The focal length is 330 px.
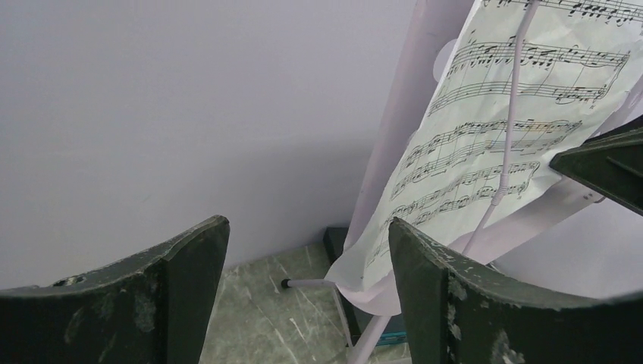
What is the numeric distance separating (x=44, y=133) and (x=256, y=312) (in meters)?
0.456

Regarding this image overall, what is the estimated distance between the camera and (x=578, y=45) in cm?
18.2

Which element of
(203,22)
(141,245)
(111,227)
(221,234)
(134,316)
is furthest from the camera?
(141,245)

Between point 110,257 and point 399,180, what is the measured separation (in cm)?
55.9

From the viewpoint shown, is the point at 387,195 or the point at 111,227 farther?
the point at 111,227

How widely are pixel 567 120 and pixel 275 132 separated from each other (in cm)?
44.2

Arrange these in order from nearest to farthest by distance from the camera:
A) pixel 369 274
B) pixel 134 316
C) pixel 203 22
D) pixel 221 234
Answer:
pixel 134 316, pixel 221 234, pixel 369 274, pixel 203 22

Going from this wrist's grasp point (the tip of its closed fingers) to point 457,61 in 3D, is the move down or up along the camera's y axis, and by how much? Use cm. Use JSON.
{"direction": "up", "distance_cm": 7.4}

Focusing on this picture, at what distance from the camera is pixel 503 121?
19.3 cm

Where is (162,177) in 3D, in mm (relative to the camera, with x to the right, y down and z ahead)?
(-250, -10, 516)

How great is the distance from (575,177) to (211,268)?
0.876 feet

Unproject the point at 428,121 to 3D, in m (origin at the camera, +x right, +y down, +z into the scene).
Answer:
(0.053, -0.031, 0.162)

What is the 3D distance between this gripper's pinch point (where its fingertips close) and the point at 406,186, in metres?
0.065

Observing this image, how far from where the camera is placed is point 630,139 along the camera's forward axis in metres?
0.232

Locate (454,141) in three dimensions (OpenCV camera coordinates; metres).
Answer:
(0.075, -0.024, 0.184)

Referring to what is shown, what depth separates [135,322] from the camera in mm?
76

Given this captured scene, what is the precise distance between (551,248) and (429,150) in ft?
2.893

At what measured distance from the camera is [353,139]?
700mm

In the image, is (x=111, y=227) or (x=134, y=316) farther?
(x=111, y=227)

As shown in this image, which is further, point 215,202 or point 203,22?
point 215,202

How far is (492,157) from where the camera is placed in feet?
0.690

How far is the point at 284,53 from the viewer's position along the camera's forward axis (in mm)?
508

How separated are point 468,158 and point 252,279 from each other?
0.598 m

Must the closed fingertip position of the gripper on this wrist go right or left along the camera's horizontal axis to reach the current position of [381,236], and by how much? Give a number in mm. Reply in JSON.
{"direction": "right", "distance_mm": 42}

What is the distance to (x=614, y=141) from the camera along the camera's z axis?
0.769 ft

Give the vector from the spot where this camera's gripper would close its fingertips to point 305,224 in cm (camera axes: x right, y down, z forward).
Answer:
(-3.0, 7.9, 62.8)

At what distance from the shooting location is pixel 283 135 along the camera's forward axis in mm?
596
